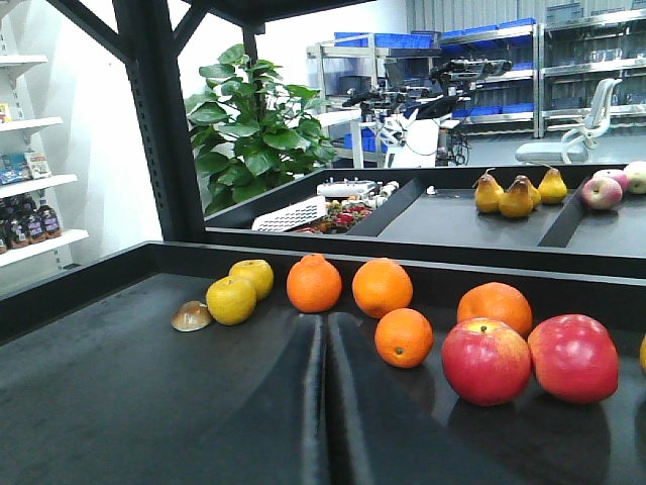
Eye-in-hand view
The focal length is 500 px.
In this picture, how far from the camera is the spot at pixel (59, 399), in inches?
Approximately 26.0 inches
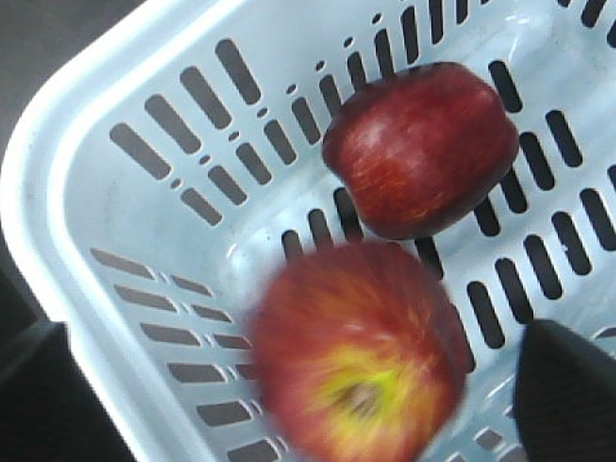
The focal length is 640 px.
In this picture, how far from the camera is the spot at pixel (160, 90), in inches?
Approximately 8.5 inches
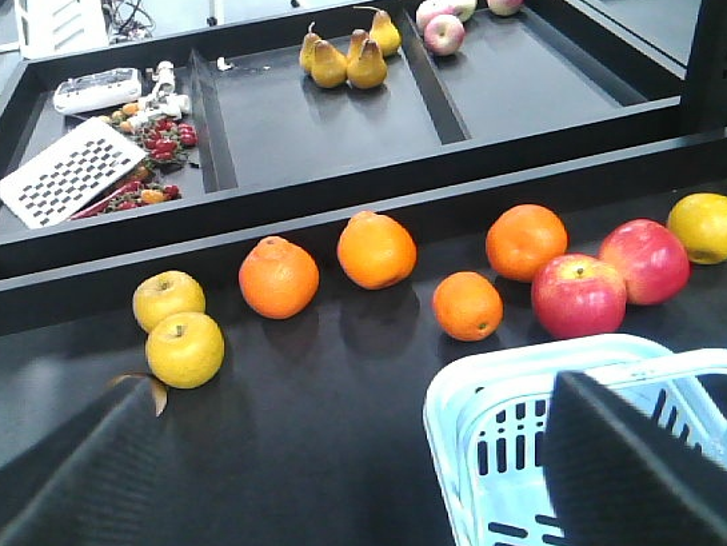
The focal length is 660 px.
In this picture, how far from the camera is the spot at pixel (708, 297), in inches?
Approximately 29.4 inches
